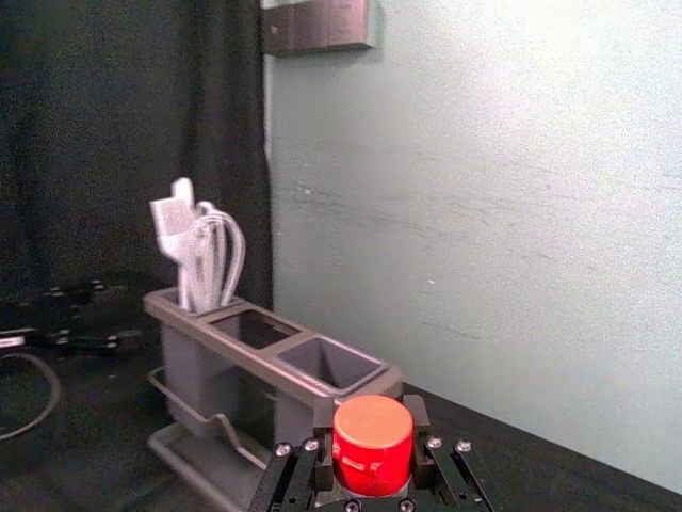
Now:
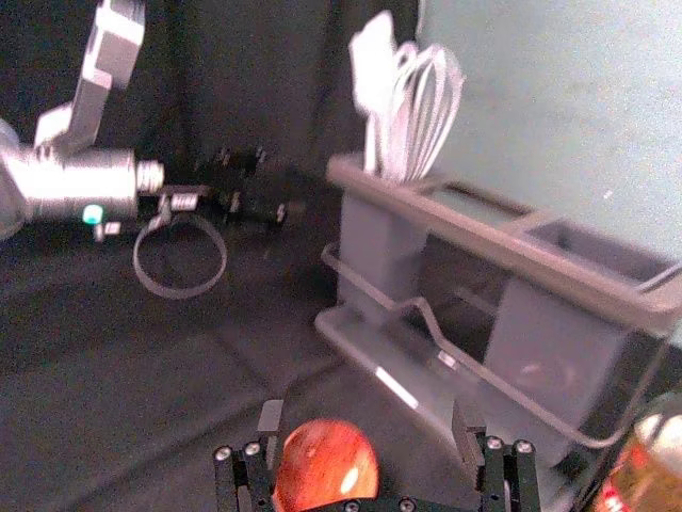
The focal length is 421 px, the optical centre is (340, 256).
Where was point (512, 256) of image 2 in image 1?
[268, 375]
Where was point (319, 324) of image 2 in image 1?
[151, 445]
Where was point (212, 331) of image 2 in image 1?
[37, 471]
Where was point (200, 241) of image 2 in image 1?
[38, 373]
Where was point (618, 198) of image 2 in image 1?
[437, 285]
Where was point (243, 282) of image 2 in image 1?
[81, 411]
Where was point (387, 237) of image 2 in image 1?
[196, 360]
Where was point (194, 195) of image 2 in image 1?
[19, 338]
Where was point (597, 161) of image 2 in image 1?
[417, 256]
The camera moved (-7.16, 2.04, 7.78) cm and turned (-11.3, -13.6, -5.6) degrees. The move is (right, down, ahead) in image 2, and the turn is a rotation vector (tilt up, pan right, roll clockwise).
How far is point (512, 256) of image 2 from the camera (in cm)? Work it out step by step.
In image 1: (268, 375)
Lens distortion: small
With the camera's turn undone = (268, 375) rotated by (11.3, 13.6, 5.6) degrees = (363, 285)
Shift in x = 363 - 512 = -149 px
Pixels from centre = 363 - 340 = 23 px
Depth = (focal length · move right - pixels from centre · move ahead) / shift = (421 · (-7.16) - 23 · 7.78) / (-149) = (-3014.36 - 178.94) / (-149) = -3193.3 / (-149) = 21.4 cm
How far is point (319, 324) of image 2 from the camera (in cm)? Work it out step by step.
In image 1: (151, 445)
Lens distortion: small
With the camera's turn undone = (151, 445) rotated by (11.3, 13.6, 5.6) degrees = (258, 330)
Shift in x = 258 - 319 = -61 px
Pixels from centre = 258 - 340 = -82 px
Depth = (focal length · move right - pixels from centre · move ahead) / shift = (421 · (-7.16) - (-82) · 7.78) / (-61) = (-3014.36 - (-637.96)) / (-61) = -2376.4 / (-61) = 39.0 cm
